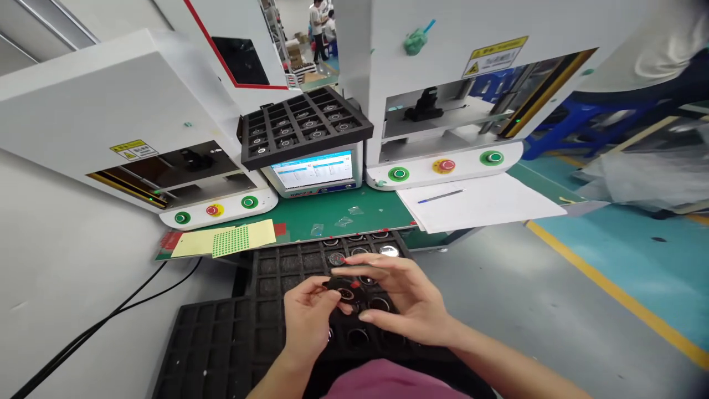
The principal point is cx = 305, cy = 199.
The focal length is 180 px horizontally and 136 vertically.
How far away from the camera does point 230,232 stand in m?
0.591

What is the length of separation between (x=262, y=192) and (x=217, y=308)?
55.5 centimetres

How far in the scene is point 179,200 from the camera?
647 millimetres

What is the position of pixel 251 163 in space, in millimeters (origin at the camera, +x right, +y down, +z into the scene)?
(-127, -114, 417)

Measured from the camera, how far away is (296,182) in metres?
0.550

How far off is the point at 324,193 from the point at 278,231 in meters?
0.227

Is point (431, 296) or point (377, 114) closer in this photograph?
point (431, 296)

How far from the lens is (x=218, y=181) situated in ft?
2.130

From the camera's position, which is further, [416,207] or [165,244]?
[165,244]

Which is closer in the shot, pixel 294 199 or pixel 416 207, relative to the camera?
pixel 416 207

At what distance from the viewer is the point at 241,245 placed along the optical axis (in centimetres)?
54.7

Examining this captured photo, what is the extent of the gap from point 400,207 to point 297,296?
43.4 centimetres

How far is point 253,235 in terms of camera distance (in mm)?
559

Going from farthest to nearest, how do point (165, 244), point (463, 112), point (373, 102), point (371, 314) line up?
1. point (165, 244)
2. point (463, 112)
3. point (373, 102)
4. point (371, 314)

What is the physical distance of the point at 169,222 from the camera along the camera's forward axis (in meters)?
0.628

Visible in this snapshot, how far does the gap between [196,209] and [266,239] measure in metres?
0.299

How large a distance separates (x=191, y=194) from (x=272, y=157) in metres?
0.452

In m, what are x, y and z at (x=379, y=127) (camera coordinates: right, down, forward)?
(0.165, -0.213, 0.392)

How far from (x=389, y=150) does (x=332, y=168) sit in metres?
0.213

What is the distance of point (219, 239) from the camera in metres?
0.582

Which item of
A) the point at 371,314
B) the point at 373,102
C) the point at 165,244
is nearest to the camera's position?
the point at 371,314

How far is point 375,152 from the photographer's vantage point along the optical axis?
484mm

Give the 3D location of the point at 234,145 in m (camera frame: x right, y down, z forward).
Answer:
(-0.180, -0.186, 0.452)
